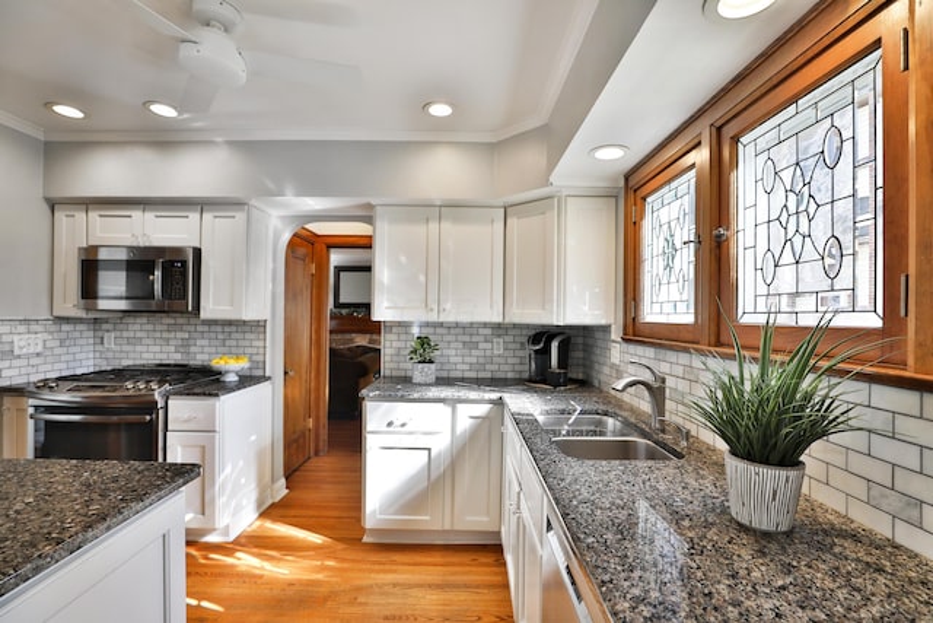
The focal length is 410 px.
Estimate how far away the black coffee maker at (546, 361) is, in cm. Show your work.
Endpoints: (549, 330), (549, 385)
Real span ≈ 37.0 cm
Apparent span = 385 - 330 = 55 px
Distance = focal length × real span / apparent span = 410 × 37.0 / 55 = 275.8 cm
